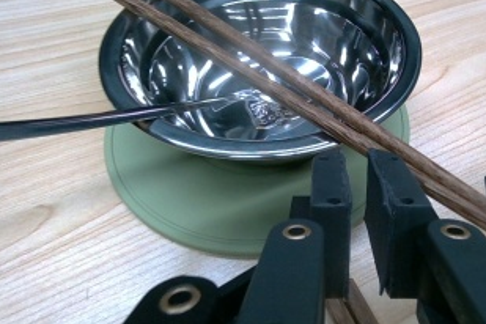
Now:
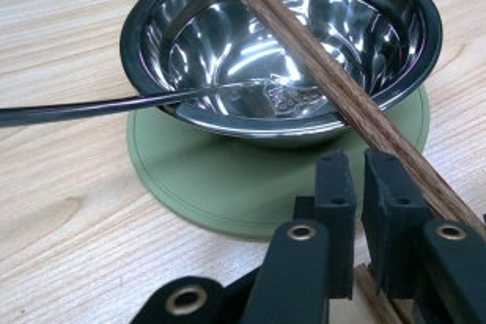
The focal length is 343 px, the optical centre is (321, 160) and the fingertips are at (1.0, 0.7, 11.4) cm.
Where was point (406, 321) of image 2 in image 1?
out of view
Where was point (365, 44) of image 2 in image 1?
[348, 62]
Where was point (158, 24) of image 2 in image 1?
[138, 37]
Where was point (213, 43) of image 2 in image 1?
[193, 57]
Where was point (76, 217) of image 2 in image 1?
[46, 226]
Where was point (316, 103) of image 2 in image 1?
[298, 118]
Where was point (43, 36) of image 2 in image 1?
[27, 37]
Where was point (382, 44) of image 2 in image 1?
[365, 62]
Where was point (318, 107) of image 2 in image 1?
[300, 123]
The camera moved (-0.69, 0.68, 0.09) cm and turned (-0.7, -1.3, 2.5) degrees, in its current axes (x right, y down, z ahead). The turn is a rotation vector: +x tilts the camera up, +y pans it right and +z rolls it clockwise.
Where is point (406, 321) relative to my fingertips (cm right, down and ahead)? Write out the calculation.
In image 1: out of view, so can't triangulate
Depth by eye ≈ 10.9 cm
Right of the camera = (x - centre x) × depth / focal length = (406 - 321) × 10.9 / 343 = 2.7 cm
Down from the camera = (y - centre y) × depth / focal length = (321 - 160) × 10.9 / 343 = 5.1 cm
From the fingertips = (right, down, depth) - fingertips = (2.7, 5.1, 10.9) - (1.0, 0.7, 11.4) = (1.7, 4.4, -0.5) cm
Between the fingers? no
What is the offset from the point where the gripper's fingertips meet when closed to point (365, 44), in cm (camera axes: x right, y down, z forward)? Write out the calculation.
In image 1: (348, 62)
Lens distortion: small
With the camera's turn undone = (348, 62) rotated by (0.7, 1.3, -2.5) degrees = (352, 56)
Shift in x = 352 - 365 = -13 px
Pixels from centre = 352 - 321 = 31 px
Depth = (focal length × move right - pixels from centre × move ahead) / shift = (343 × (-0.69) - 31 × 0.09) / (-13) = (-236.67 - 2.79) / (-13) = -239.46 / (-13) = 18.4 cm
Right of the camera = (x - centre x) × depth / focal length = (365 - 321) × 18.4 / 343 = 2.4 cm
Down from the camera = (y - centre y) × depth / focal length = (44 - 160) × 18.4 / 343 = -6.2 cm
From the fingertips = (right, down, depth) - fingertips = (2.4, -6.2, 18.4) - (1.0, 0.7, 11.4) = (1.4, -6.9, 7.0) cm
Between the fingers? no
